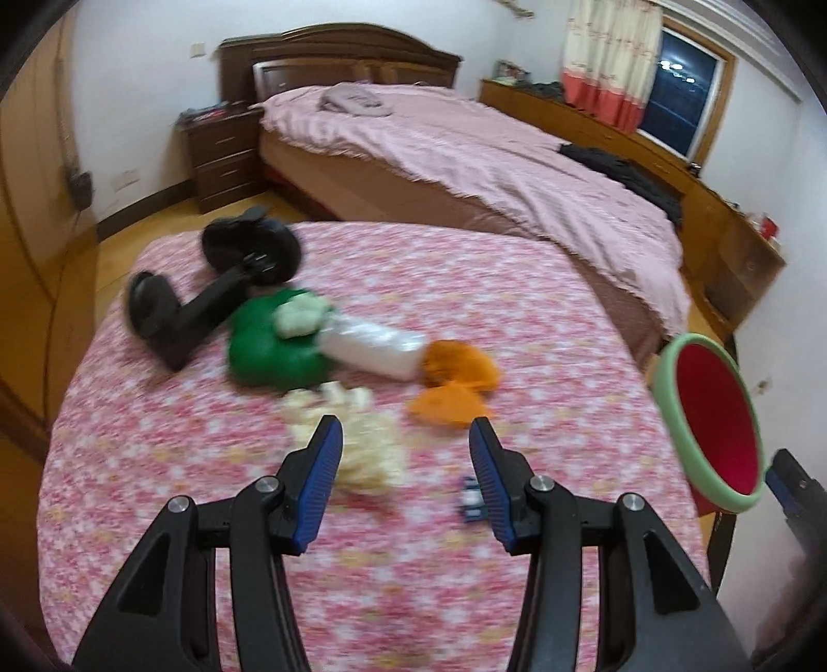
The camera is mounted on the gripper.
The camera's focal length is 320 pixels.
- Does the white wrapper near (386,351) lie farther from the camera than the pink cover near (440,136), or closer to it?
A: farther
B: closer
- B
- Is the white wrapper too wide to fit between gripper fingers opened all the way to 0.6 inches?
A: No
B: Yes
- B
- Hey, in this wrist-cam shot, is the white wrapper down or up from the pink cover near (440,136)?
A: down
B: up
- A
